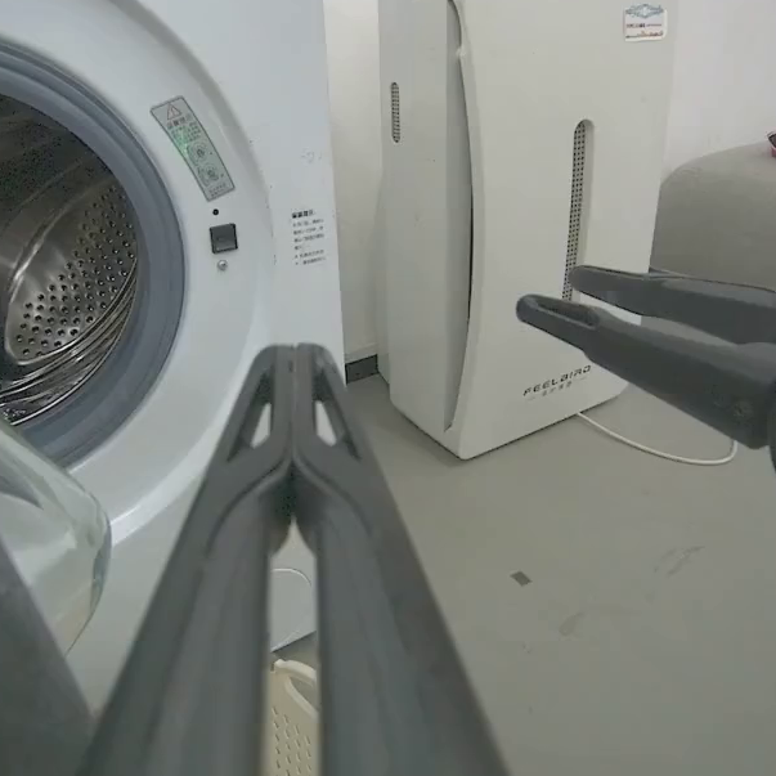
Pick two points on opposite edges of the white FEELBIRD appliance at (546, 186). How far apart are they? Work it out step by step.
Actual size ≈ 41.3 cm
Edges: (381, 186), (659, 186)
Apparent size = 659 - 381 = 278 px
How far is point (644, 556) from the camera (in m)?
0.787
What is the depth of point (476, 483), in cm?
94.0
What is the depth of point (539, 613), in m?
0.721
